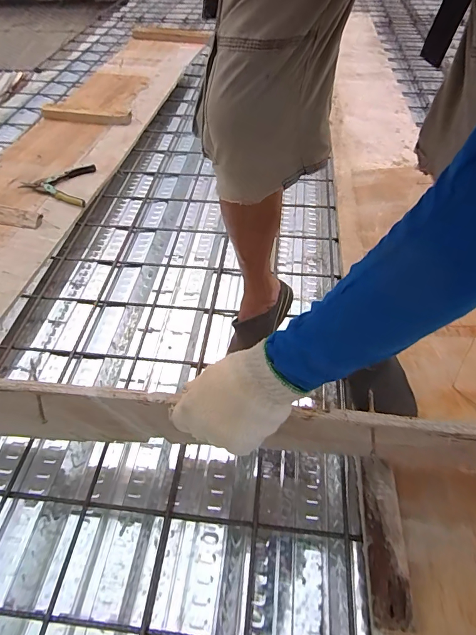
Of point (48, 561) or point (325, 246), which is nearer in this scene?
point (48, 561)

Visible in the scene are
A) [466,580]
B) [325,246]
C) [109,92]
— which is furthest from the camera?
[109,92]

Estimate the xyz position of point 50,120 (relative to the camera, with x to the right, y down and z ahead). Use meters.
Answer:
(-0.729, -0.767, 1.449)

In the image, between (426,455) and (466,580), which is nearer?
(466,580)

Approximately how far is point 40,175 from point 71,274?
408 mm

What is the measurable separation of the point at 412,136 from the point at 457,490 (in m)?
1.24

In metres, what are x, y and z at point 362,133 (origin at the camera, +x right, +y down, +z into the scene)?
(0.485, -0.715, 1.414)

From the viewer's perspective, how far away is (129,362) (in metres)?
0.91

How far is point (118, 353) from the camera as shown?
36.79 inches

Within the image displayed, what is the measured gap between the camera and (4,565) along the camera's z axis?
0.65m

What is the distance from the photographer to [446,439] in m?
0.40

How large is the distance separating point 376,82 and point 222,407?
1821 mm

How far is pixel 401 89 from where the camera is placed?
162.1 cm

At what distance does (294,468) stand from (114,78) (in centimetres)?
178.1

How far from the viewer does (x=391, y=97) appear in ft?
5.11

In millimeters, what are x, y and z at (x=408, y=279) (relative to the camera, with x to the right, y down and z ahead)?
(110, -24, 239)

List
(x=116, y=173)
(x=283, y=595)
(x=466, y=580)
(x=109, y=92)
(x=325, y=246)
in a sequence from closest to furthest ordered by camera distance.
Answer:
(x=466, y=580)
(x=283, y=595)
(x=325, y=246)
(x=116, y=173)
(x=109, y=92)

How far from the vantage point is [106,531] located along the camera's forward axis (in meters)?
0.71

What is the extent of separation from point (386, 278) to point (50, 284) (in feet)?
3.22

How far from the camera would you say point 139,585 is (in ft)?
2.04

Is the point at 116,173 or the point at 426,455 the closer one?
the point at 426,455

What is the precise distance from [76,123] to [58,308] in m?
0.85

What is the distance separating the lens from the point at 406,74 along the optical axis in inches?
69.17
